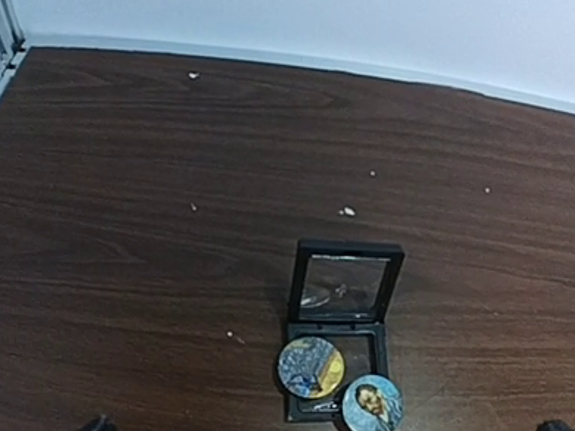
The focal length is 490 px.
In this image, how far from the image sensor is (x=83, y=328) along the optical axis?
0.34m

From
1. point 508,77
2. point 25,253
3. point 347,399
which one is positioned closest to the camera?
point 347,399

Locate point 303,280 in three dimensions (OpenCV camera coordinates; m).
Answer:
(0.010, 0.042, 0.322)

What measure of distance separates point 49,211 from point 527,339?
1.333ft

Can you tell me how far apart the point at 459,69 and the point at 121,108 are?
1.197 ft

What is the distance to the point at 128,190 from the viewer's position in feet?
1.32

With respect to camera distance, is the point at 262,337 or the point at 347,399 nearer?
the point at 347,399

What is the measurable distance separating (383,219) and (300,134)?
0.11 metres

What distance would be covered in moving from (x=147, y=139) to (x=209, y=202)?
9.1 cm

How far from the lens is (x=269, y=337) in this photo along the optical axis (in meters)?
0.34

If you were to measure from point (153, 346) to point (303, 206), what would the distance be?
16.5 cm

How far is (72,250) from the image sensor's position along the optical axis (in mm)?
368

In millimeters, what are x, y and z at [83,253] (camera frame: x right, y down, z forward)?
(-161, 31, 368)

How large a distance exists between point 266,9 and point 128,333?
34.2 cm

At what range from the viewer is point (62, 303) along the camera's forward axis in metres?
0.34

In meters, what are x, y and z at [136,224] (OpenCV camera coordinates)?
(-0.122, 0.008, 0.386)

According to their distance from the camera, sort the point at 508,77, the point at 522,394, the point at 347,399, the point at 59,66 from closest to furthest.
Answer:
the point at 347,399
the point at 522,394
the point at 59,66
the point at 508,77

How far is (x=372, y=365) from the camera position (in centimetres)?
33.6

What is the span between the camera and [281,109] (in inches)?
18.32

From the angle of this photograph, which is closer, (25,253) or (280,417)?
(280,417)

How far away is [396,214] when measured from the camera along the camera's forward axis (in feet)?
1.35

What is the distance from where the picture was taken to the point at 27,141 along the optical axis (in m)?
0.42

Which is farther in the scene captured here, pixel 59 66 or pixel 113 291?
pixel 59 66
